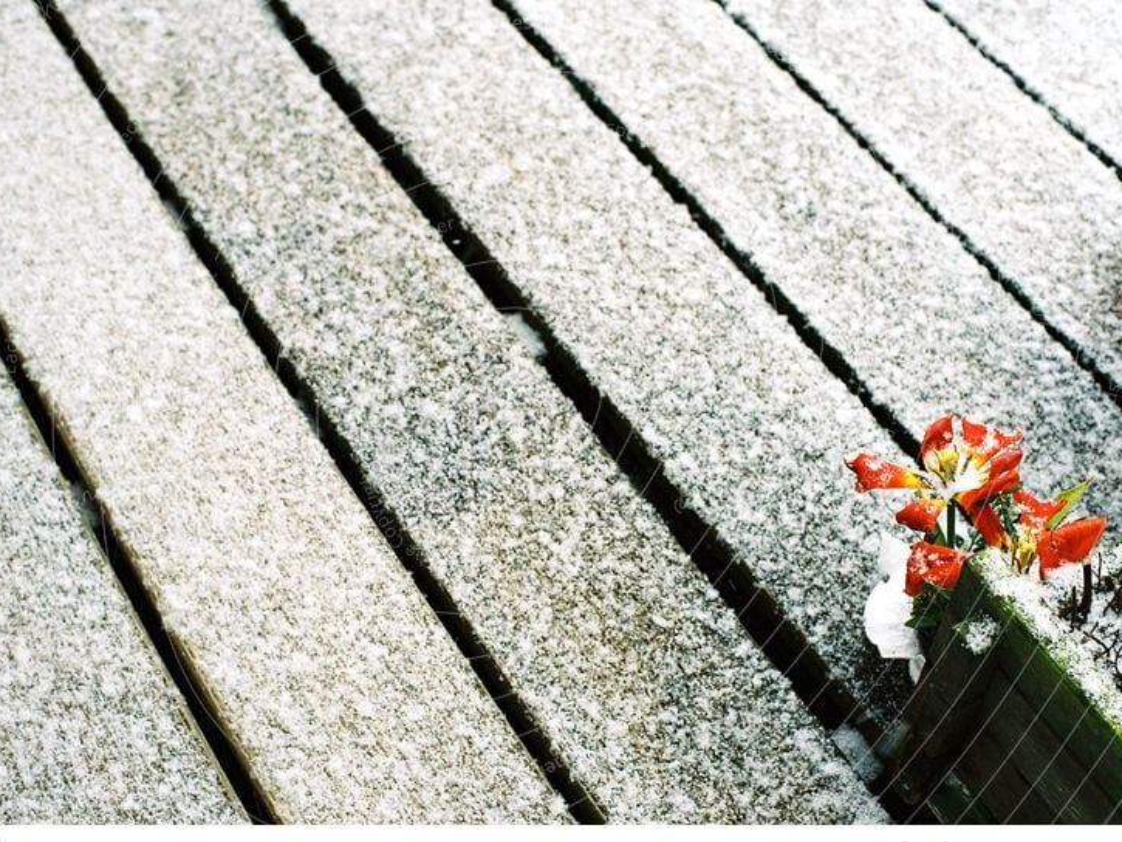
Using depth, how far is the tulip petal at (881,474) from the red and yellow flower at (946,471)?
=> 1.5 inches
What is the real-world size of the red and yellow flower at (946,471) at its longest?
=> 3.9 inches
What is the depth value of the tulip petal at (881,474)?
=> 39.7 inches
